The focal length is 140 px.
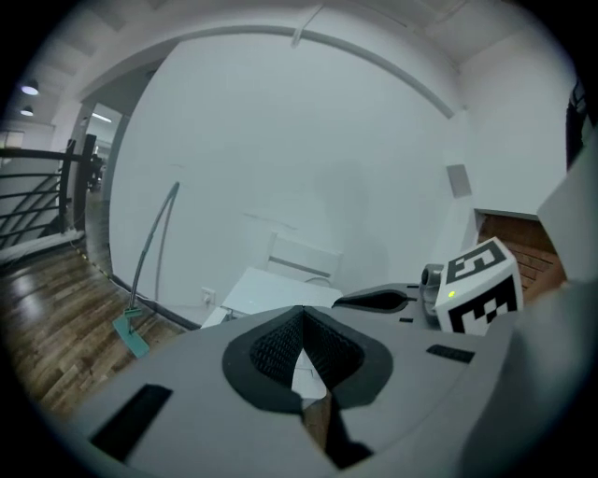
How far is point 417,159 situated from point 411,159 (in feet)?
0.164

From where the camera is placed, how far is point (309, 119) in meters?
0.555

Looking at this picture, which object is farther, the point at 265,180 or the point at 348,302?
the point at 265,180

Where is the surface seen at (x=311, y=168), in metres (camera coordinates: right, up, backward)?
(0.053, 0.316, -0.603)

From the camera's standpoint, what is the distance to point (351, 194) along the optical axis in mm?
636

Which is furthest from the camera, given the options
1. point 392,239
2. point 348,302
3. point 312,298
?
point 392,239

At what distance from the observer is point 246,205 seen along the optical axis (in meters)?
0.614

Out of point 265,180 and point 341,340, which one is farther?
point 265,180

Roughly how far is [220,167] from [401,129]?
3.259ft

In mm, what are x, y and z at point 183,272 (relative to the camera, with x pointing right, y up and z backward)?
(-660, -196, -656)

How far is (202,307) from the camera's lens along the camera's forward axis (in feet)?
2.313

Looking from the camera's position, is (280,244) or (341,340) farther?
(280,244)

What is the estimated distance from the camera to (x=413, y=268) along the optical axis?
744 millimetres

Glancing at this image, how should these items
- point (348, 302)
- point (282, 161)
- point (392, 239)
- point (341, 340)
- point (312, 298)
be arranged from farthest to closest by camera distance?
point (392, 239) > point (282, 161) > point (312, 298) > point (348, 302) > point (341, 340)

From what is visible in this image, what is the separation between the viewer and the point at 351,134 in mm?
581

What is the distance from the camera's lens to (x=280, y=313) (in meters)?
0.095

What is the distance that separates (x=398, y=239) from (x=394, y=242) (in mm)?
30

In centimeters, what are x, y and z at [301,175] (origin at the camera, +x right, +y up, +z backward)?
(0.6, 28.0, -60.7)

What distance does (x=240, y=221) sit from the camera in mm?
626

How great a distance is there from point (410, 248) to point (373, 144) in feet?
2.058

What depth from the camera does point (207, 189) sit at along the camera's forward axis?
585mm

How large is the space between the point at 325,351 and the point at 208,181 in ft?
2.483

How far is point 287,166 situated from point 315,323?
638 mm
